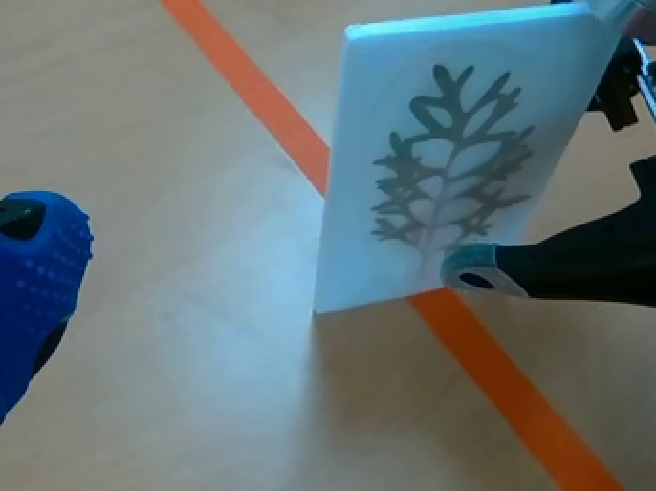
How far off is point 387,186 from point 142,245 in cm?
13.2

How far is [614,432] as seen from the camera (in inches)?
11.85

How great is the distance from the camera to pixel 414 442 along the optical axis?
0.29 metres

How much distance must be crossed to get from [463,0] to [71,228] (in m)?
0.37

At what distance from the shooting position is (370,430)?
29.6 cm

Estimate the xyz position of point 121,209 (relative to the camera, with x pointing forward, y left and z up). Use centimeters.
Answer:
(34.1, 9.4, 1.7)

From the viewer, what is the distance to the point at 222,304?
32.0 cm

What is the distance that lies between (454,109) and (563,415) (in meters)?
0.14

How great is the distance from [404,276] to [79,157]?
16.5cm

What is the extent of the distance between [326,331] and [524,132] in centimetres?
12.2

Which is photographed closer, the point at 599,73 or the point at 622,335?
the point at 599,73

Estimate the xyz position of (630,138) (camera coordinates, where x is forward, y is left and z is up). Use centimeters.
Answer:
(38.0, -15.4, 5.5)

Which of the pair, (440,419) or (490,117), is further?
(440,419)

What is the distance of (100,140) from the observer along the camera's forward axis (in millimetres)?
361

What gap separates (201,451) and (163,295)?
0.225 feet

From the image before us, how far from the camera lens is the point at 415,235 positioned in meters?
0.28

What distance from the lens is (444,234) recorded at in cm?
28.6

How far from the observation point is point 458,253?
0.29 meters

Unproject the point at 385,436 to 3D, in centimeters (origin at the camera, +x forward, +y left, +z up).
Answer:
(29.5, -2.2, -7.3)

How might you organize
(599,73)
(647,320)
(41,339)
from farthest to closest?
(647,320)
(599,73)
(41,339)

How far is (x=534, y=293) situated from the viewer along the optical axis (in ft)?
0.83

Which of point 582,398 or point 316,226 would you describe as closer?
point 582,398

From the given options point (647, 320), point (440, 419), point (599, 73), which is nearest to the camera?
point (599, 73)
